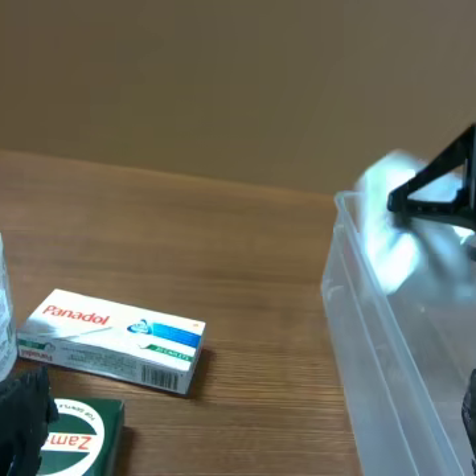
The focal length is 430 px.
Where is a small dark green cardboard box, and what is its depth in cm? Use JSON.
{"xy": [81, 444], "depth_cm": 22.3}
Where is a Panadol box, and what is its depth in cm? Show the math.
Pixel: (105, 337)
Endpoints: (27, 320), (196, 359)
Size in pixels = √((196 − 27)² + (359 − 320)²) = 173 px
Real size ≈ 11.8 cm
Distance = focal length × real size / size in pixels = 430 × 11.8 / 173 = 29.3 cm
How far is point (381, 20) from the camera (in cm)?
52.3
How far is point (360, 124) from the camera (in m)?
0.59
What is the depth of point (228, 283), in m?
0.41
